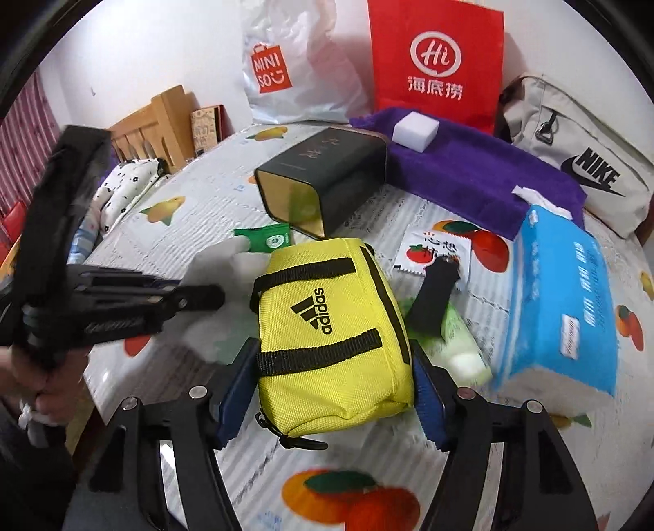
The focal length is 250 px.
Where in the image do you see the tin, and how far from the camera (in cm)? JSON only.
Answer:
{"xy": [322, 179], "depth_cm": 18.3}

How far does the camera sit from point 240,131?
44.4 cm

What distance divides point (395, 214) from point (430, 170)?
0.199ft

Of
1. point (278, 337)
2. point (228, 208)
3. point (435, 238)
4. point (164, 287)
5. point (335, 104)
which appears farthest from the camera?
point (335, 104)

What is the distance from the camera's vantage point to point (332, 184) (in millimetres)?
188

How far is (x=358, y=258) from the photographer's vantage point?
136mm

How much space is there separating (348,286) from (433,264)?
94 millimetres

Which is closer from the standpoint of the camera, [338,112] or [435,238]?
[435,238]

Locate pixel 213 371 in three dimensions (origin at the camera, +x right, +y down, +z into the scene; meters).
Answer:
(-0.085, 0.067, 0.156)

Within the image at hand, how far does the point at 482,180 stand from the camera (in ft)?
0.89

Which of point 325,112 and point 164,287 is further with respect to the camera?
point 325,112

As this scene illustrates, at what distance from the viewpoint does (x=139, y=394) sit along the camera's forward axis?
143 mm

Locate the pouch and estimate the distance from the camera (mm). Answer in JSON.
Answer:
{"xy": [333, 333], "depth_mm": 108}

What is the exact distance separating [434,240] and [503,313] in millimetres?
90

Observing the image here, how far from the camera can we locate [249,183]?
0.30m

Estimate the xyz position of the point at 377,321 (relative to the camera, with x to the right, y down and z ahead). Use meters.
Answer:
(0.020, 0.019, 0.109)

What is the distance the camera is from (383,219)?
238 millimetres

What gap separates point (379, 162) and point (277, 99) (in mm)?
294

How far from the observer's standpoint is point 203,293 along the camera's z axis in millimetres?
153
